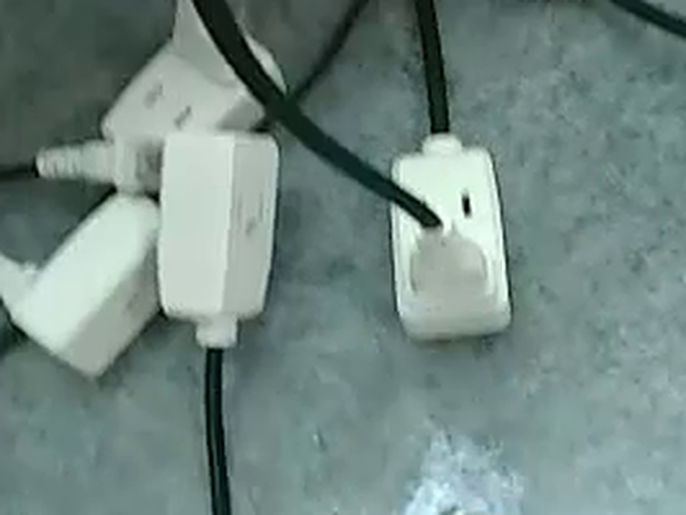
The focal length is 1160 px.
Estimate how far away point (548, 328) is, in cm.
32.1
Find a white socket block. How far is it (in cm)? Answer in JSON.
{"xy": [455, 266], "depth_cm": 30.6}
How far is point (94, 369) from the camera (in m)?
0.327
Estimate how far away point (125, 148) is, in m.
0.318
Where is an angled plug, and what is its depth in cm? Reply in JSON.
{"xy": [220, 176], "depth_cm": 29.9}
